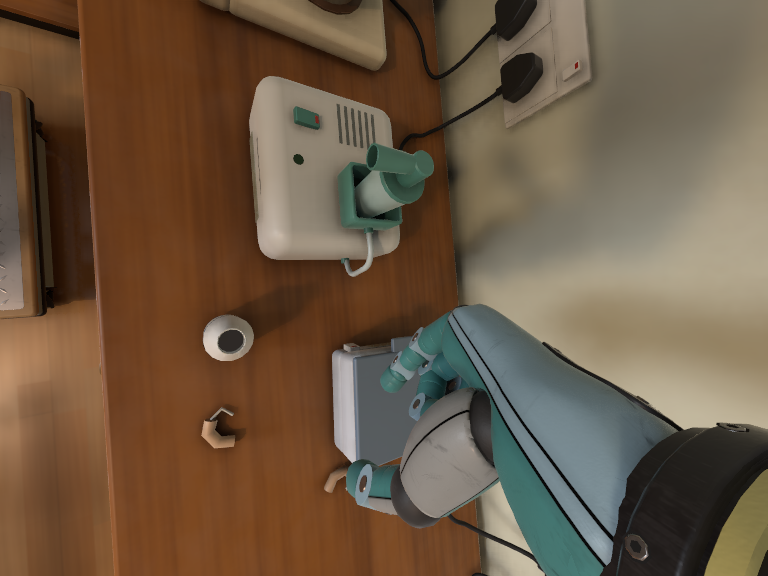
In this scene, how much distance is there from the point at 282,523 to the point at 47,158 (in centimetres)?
118.8

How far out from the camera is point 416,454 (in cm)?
9.8

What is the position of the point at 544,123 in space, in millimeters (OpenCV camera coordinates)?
(209, -214, 371)

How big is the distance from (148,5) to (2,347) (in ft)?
3.356

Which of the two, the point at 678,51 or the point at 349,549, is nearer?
the point at 678,51

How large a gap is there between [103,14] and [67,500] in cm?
120.1

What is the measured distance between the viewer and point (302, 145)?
0.269 metres

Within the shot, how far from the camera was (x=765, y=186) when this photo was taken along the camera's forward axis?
229mm

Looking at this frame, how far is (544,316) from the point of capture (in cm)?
38.5

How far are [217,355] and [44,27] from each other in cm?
131.6

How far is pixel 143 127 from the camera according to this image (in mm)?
274

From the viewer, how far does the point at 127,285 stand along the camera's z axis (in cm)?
26.1

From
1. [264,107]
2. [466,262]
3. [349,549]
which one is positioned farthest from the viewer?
[466,262]

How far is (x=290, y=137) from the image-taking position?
0.864ft

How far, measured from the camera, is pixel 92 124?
0.255 m

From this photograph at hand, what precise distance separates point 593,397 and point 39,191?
3.877 feet

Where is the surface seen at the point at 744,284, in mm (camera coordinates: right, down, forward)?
(305, -3, 241)

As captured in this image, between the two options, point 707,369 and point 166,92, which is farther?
point 166,92

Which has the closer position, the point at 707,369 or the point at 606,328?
the point at 707,369

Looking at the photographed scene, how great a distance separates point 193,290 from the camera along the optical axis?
28.8 cm

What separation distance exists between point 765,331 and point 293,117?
1.456 feet

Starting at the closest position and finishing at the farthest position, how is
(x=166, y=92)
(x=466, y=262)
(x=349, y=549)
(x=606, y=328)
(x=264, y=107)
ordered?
(x=264, y=107) < (x=166, y=92) < (x=606, y=328) < (x=349, y=549) < (x=466, y=262)

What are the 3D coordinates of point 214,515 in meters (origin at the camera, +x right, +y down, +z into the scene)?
(-0.170, 0.229, 0.287)
